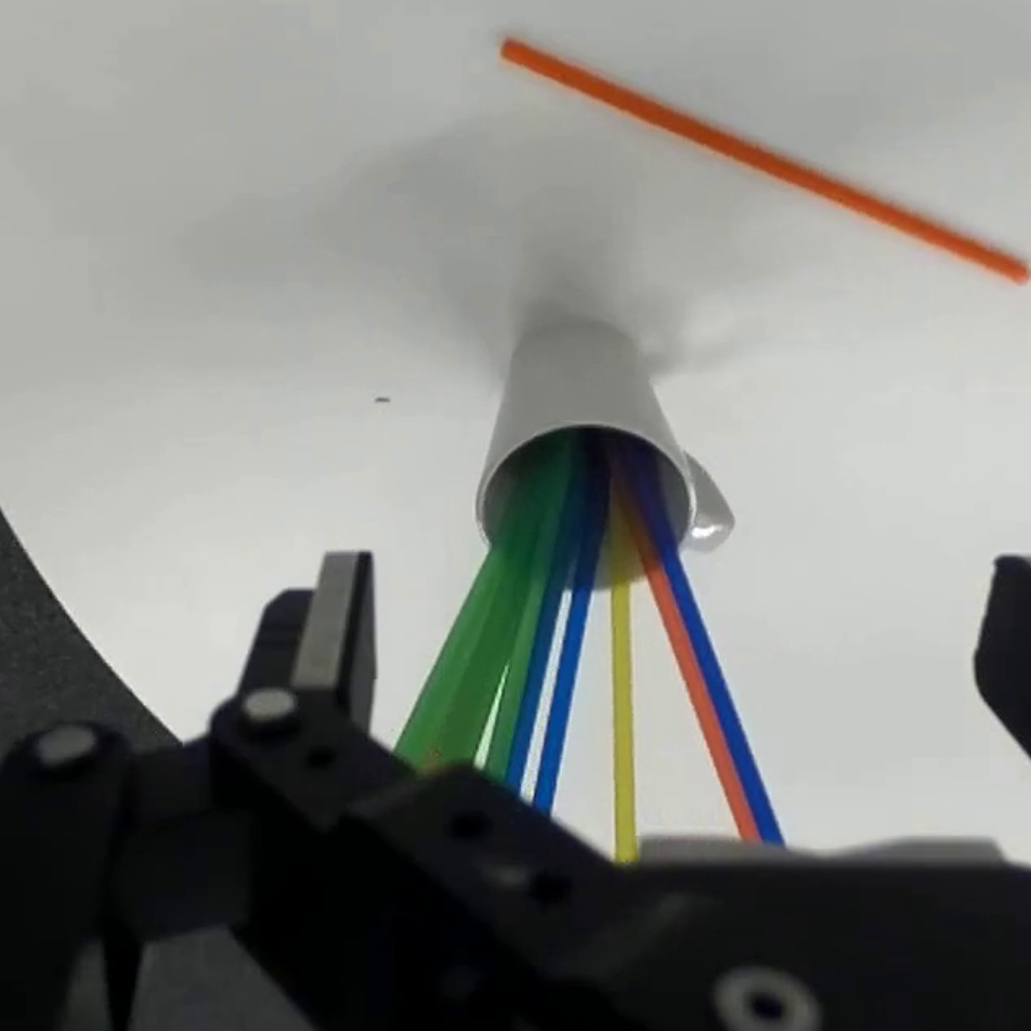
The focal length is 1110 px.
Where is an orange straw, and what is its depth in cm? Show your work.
Location: (515, 52)
Opposite edges: (501, 46), (1030, 276)
Size in the image = sqrt((1030 - 501)^2 + (276 - 46)^2) = 577 px
Physical size: about 25.2 cm
Depth = focal length * physical size / size in the image = 1110 * 25.2 / 577 = 48.5 cm
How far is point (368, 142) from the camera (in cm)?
47.1
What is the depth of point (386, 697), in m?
0.668
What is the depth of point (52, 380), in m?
0.547
